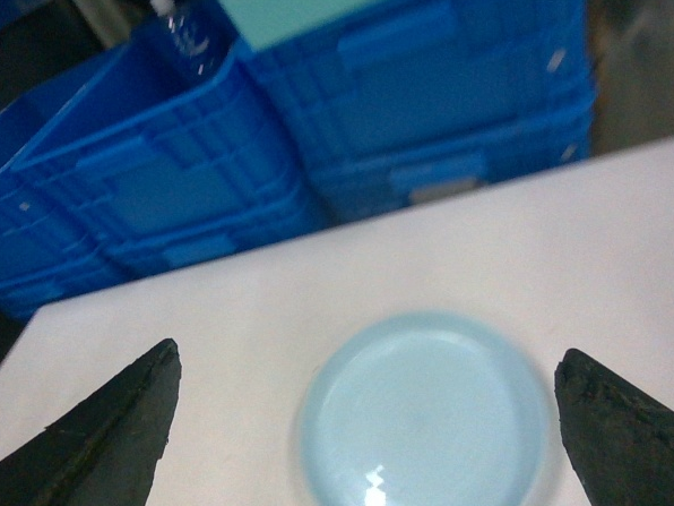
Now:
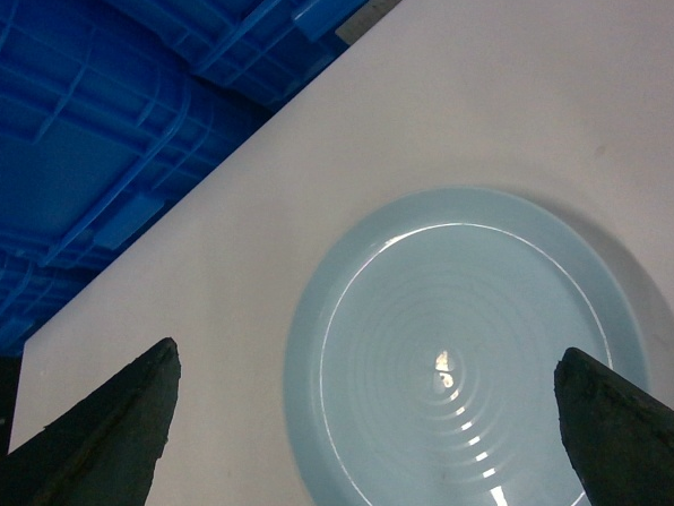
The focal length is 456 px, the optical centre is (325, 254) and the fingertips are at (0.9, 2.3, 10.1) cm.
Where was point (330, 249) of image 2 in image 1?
[364, 328]
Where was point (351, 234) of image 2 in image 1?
[382, 323]
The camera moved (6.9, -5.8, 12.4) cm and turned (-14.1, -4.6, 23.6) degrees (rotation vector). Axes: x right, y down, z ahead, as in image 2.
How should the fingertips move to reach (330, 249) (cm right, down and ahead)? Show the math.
Match in image 1: (364, 328)
Lens distortion: small
Without the rotation = (364, 328) rotated by (14.1, 4.6, -23.6) degrees = (404, 189)
Parallax in x = 404 - 330 = 74 px
Pixels from centre = 404 - 325 = 79 px
Depth = (focal length · move right - pixels from centre · move ahead) / parallax = (456 · 6.9 - 79 · 12.4) / 74 = (3146.4 - 979.6) / 74 = 2166.8 / 74 = 29.3 cm
Right of the camera = (x - centre x) · depth / focal length = (330 - 325) · 29.3 / 456 = 0.3 cm
Down from the camera = (y - centre y) · depth / focal length = (249 - 254) · 29.3 / 456 = -0.3 cm
Offset = (right, down, depth) - fingertips = (0.3, -0.3, 29.3) - (0.9, 2.3, 10.1) = (-0.6, -2.6, 19.2) cm
If I closed now, would that point be between the fingertips? no
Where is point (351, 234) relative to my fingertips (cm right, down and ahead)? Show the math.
Match in image 1: (382, 323)
Lens distortion: small
Without the rotation = (382, 323) rotated by (14.1, 4.6, -23.6) degrees = (419, 177)
Parallax in x = 419 - 351 = 68 px
Pixels from centre = 419 - 325 = 94 px
Depth = (focal length · move right - pixels from centre · move ahead) / parallax = (456 · 6.9 - 94 · 12.4) / 68 = (3146.4 - 1165.6) / 68 = 1980.8 / 68 = 29.1 cm
Right of the camera = (x - centre x) · depth / focal length = (351 - 325) · 29.1 / 456 = 1.7 cm
Down from the camera = (y - centre y) · depth / focal length = (234 - 254) · 29.1 / 456 = -1.3 cm
Offset = (right, down, depth) - fingertips = (1.7, -1.3, 29.1) - (0.9, 2.3, 10.1) = (0.8, -3.6, 19.0) cm
If I closed now, would that point be between the fingertips? no
